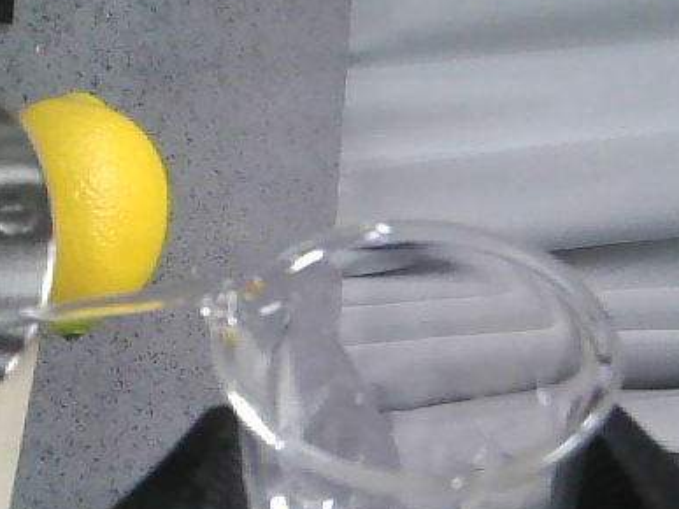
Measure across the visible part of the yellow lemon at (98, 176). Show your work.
Actual span ≈ 7.5 cm
Opposite edges: (85, 93), (118, 292)
Span in pixels = √((118 − 85)² + (292 − 93)²) = 202 px
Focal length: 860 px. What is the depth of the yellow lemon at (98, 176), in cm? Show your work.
Depth = focal length × actual span / span in pixels = 860 × 7.5 / 202 = 31.9 cm
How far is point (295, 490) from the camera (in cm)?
9.5
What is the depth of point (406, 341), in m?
0.139
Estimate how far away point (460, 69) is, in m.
0.734
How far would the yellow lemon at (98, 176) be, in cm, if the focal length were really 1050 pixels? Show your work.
Depth = focal length × actual span / span in pixels = 1050 × 7.5 / 202 = 39.0 cm
